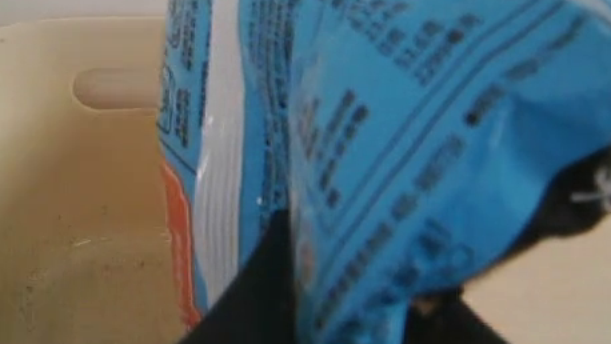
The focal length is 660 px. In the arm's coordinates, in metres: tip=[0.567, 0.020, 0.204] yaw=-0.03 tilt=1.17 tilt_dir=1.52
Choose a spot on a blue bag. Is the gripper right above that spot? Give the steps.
Blue bag: at (416, 95)
Going straight down, the gripper lands at: (331, 254)
Offset right in the picture: about 0.004 m
Offset up in the picture: about -0.014 m, ignoring height (the point only appears above the landing spot because of the viewpoint)
Picture right, in the arm's axes = (cos(yaw), sin(yaw)) = (cos(-0.03), sin(-0.03)) = (1.000, -0.030)
Picture up, in the arm's axes = (-sin(yaw), cos(yaw)) = (0.030, 1.000)
Move = offset right * picture right + offset up * picture up = 0.004 * (1.000, -0.030) + (-0.014) * (0.030, 1.000) = (0.004, -0.014) m
New position = tip + move = (0.567, 0.020) + (0.004, -0.014) = (0.571, 0.006) m
Distance to move = sqrt(0.004^2 + (-0.014)^2) = 0.015 m
Lined up (within 0.02 m)? 0.015 < 0.02, so yes
